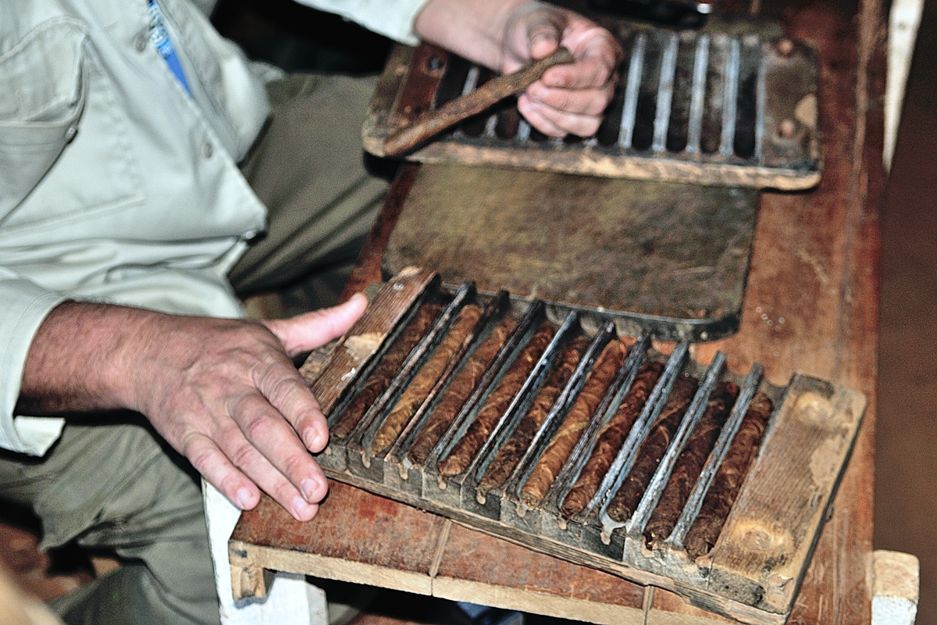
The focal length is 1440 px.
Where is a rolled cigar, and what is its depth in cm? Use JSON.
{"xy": [472, 104], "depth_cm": 123.8}
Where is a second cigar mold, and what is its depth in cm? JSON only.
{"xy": [552, 426], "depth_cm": 104.6}
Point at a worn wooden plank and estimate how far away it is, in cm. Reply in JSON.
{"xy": [586, 244], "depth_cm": 120.8}
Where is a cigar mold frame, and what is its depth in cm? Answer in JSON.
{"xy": [646, 117], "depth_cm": 128.7}
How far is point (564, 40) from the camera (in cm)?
134.5
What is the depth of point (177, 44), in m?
1.337
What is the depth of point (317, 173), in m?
1.468
